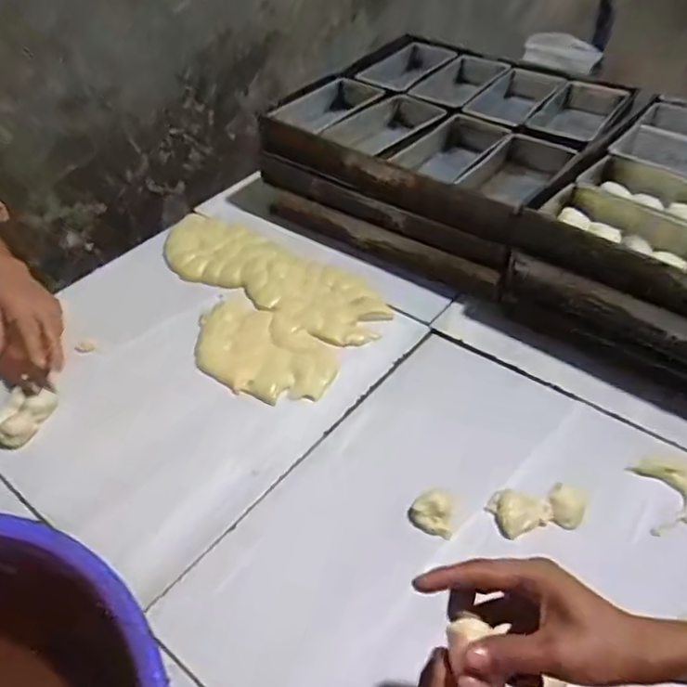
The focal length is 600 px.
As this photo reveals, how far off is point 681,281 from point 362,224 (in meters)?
0.477

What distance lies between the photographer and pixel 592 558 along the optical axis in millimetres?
602

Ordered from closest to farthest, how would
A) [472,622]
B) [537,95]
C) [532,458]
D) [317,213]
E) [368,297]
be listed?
[472,622], [532,458], [368,297], [317,213], [537,95]

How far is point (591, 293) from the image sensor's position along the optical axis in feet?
2.456

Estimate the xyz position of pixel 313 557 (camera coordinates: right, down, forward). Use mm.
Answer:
(-42, 300, 845)

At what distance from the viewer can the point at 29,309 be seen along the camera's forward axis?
74.6cm

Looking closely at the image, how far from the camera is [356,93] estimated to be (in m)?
1.112

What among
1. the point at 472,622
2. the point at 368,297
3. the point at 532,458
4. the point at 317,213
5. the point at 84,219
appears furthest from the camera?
the point at 84,219

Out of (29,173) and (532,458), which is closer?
(532,458)

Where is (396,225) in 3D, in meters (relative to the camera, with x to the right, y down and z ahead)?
(0.081, -0.179, 0.910)

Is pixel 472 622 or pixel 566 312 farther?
pixel 566 312

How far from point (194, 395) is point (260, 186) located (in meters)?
0.425

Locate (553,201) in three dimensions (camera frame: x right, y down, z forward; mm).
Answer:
(271, -183, 777)

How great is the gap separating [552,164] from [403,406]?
17.10 inches

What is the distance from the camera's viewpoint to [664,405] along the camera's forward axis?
0.746 metres

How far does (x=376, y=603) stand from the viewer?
84.1 centimetres

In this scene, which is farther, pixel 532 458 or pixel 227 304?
pixel 227 304

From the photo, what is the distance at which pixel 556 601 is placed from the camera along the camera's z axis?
1.224 feet

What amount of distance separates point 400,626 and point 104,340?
56.9cm

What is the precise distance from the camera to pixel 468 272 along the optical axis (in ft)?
2.882

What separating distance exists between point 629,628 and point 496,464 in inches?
17.50

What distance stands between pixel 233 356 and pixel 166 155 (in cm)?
84.1

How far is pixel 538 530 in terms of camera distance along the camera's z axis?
613 mm
